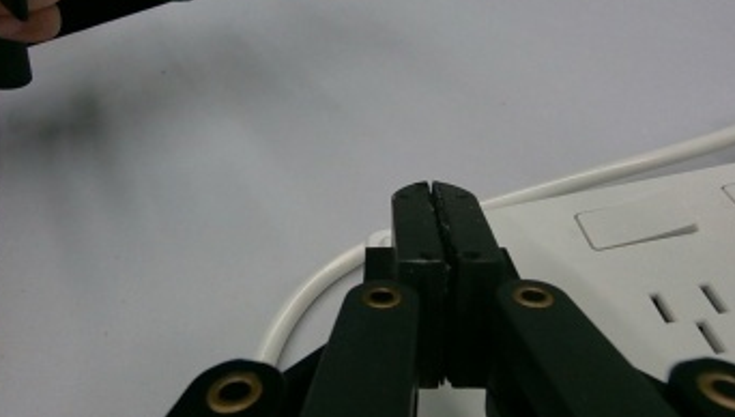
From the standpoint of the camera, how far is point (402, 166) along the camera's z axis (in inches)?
7.78

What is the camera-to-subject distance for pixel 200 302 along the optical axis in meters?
0.169

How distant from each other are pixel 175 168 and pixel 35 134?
4.15 inches

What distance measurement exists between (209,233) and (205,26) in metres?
0.200

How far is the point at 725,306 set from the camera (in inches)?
4.26

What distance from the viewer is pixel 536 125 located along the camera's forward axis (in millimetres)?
200

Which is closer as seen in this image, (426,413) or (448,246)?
(448,246)

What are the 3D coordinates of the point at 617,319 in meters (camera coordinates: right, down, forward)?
(0.061, 0.027, 0.111)

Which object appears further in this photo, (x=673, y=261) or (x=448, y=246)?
(x=673, y=261)

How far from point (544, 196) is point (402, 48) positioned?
145mm

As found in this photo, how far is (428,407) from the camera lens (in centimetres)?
11.5

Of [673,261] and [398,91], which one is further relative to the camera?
[398,91]

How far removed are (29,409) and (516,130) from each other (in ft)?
0.667

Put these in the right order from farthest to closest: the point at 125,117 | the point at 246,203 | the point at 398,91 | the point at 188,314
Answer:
the point at 125,117 → the point at 398,91 → the point at 246,203 → the point at 188,314

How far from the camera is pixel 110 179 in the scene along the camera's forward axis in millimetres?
226

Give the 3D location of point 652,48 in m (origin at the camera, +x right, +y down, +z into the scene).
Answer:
(0.144, -0.081, 0.225)

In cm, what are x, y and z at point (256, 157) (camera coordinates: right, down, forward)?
(-5.1, -2.4, 21.9)

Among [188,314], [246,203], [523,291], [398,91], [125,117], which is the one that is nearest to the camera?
[523,291]

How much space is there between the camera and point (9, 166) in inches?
9.78

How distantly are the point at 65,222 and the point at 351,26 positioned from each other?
19.1cm

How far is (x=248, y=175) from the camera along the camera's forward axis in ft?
0.693

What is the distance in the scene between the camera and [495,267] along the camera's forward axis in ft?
0.246

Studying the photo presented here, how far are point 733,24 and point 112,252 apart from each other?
31.5 centimetres
